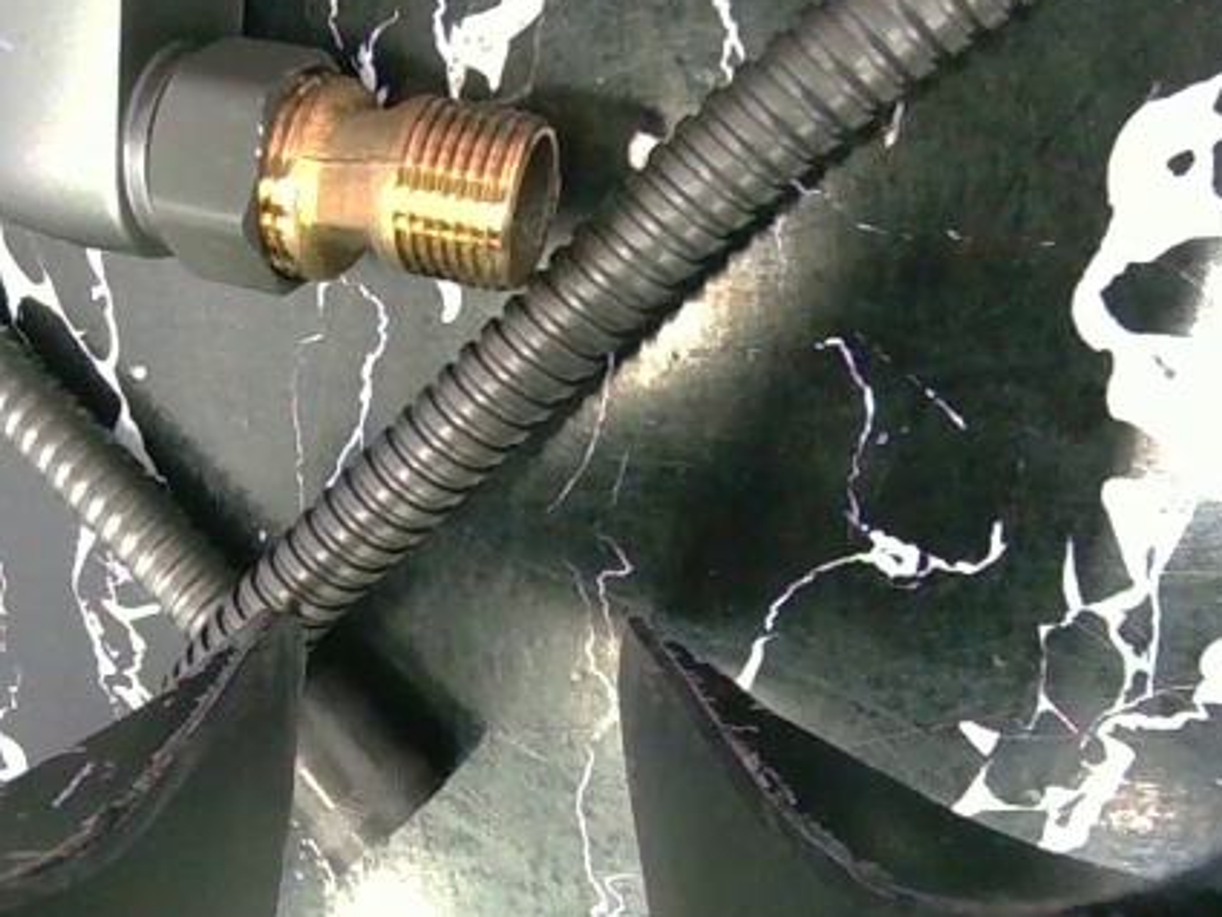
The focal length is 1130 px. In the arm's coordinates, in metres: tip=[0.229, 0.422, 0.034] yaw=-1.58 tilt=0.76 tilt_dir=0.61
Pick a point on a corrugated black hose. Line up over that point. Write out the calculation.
Corrugated black hose: at (747, 116)
Where the gripper would land: (517, 604)
Error right in the picture ≈ 0.034 m
Error up in the picture ≈ 0.066 m
Picture right, in the arm's axes = (cos(yaw), sin(yaw)) = (cos(-1.58), sin(-1.58)) = (-0.009, -1.000)
Picture up, in the arm's axes = (-sin(yaw), cos(yaw)) = (1.000, -0.009)
Move = error right · picture right + error up · picture up = 0.034 · (-0.009, -1.000) + 0.066 · (1.000, -0.009) = (0.066, -0.035) m
Goal = tip + move = (0.229, 0.422) + (0.066, -0.035) = (0.295, 0.387) m
Length of the move = √(0.066² + (-0.035)²) = 0.075 m
Lined up to begin with (within 0.02 m)? 0.075 ≥ 0.02, so no
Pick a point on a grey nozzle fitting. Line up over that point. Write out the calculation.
Grey nozzle fitting: at (67, 1)
Where the gripper would land: (517, 604)
Error right in the picture ≈ -0.042 m
Error up in the picture ≈ 0.081 m
Picture right, in the arm's axes = (cos(yaw), sin(yaw)) = (cos(-1.58), sin(-1.58)) = (-0.009, -1.000)
Picture up, in the arm's axes = (-sin(yaw), cos(yaw)) = (1.000, -0.009)
Move = error right · picture right + error up · picture up = -0.042 · (-0.009, -1.000) + 0.081 · (1.000, -0.009) = (0.081, 0.041) m
Goal = tip + move = (0.229, 0.422) + (0.081, 0.041) = (0.310, 0.463) m
Length of the move = √(0.081² + 0.041²) = 0.091 m
Lined up to begin with (within 0.02 m)? 0.091 ≥ 0.02, so no
